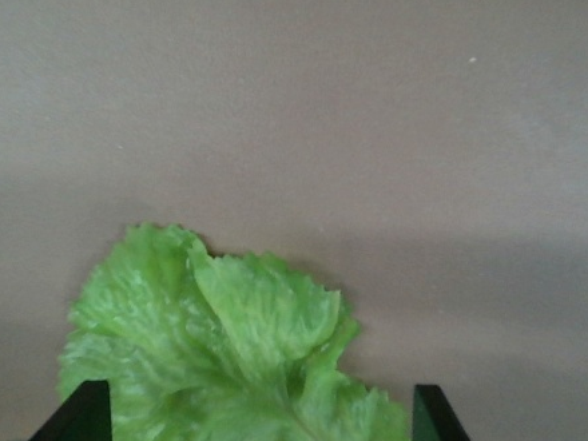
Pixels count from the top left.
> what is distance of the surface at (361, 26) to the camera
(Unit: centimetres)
It's 21cm away.
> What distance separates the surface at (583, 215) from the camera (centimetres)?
Its depth is about 22cm.
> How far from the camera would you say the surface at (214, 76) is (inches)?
The surface at (214, 76) sits about 8in away.
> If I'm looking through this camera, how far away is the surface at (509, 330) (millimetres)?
The depth is 225mm.
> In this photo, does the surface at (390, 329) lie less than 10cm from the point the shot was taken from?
no
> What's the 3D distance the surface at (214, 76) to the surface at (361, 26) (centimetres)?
~6cm
